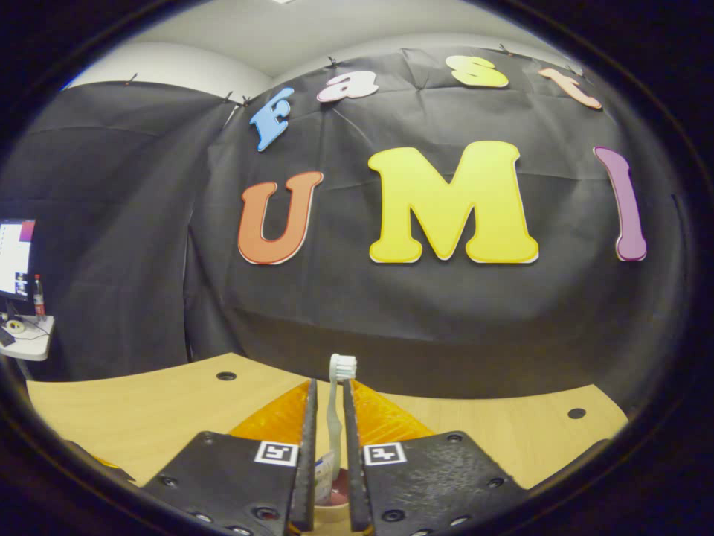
I'm trying to figure out if pixel (159, 208) or pixel (330, 234) is closer to the camera. Which?
a. pixel (330, 234) b. pixel (159, 208)
Answer:
a. pixel (330, 234)
If I'm looking through this camera, how far away is pixel (463, 184)?
a. 10.4 inches b. 17.7 inches
Answer:
b. 17.7 inches
Compute the depth of pixel (276, 343) in camera coordinates.
a. 49.2 inches b. 24.3 inches c. 99.7 inches d. 202.2 inches
Answer:
b. 24.3 inches
In this picture, how far from the camera is pixel (344, 266)?
a. 11.1 inches b. 31.0 inches c. 22.0 inches d. 15.6 inches
Answer:
c. 22.0 inches
Quick one: depth of pixel (252, 367)?
a. 24.0 inches b. 14.3 inches
Answer:
a. 24.0 inches
